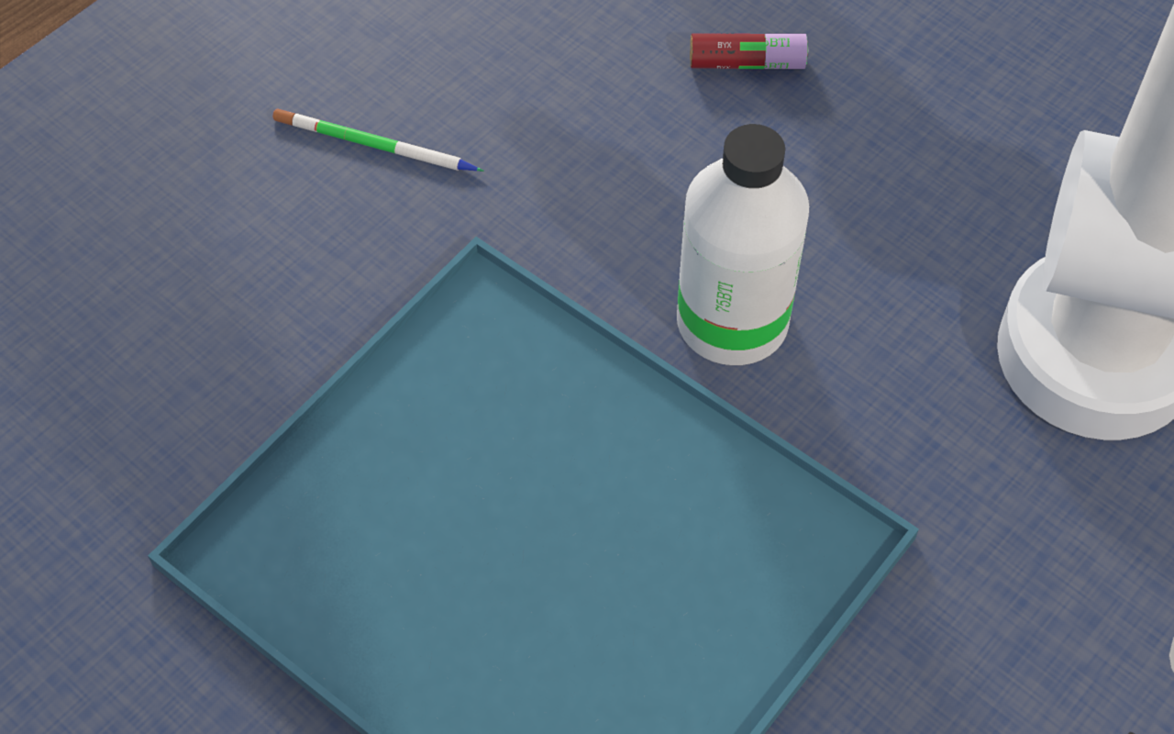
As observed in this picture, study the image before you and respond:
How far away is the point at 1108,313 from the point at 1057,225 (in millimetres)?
51

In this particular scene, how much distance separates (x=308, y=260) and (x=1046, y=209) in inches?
16.81

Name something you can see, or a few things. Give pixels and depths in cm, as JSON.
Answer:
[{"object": "pen", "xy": [372, 140], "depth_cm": 104.0}, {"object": "tray", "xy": [532, 531], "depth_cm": 90.7}]

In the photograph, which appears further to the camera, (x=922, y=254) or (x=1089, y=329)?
(x=922, y=254)

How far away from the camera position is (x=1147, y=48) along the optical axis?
108.8 centimetres

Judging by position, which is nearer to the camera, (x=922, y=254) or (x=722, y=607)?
(x=722, y=607)

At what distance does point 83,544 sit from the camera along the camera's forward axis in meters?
0.907

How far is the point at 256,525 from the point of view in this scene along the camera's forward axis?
90.9 cm

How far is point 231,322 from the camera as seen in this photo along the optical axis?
3.214 feet

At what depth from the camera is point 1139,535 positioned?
0.910m

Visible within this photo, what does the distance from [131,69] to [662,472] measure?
1.398 feet

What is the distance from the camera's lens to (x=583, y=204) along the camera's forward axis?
1024 mm

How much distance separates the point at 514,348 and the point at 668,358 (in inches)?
3.34

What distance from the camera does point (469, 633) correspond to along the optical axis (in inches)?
34.53

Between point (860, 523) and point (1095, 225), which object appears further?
point (860, 523)

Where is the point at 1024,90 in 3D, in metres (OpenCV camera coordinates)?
(0.266, -0.168, 1.070)

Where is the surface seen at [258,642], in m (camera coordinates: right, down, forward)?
(-0.162, 0.136, 0.866)

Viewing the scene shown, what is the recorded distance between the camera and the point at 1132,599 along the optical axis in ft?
2.922
